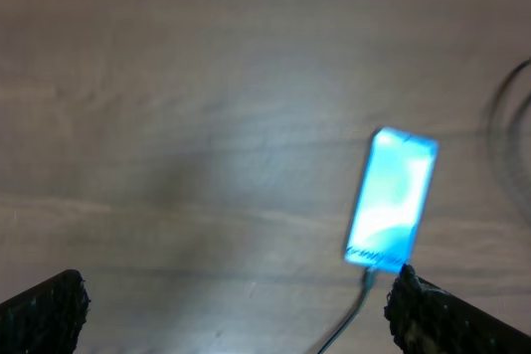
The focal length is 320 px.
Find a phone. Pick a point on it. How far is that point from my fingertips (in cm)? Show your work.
Where the fingertips would meet: at (240, 289), depth ≈ 9.5 cm
Phone: at (403, 153), depth ≈ 37.4 cm
Ahead = object depth − fingertip depth = 37.4 − 9.5 = 27.9 cm
Right of the fingertips ≈ 18.6 cm
Down from the fingertips ≈ -5.9 cm
Total distance = √(ahead² + right² + down²) = √(27.9² + 18.6² + (-5.9)²) = 34.0 cm
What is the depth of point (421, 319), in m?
0.083
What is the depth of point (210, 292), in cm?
36.5
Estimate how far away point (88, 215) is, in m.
0.356
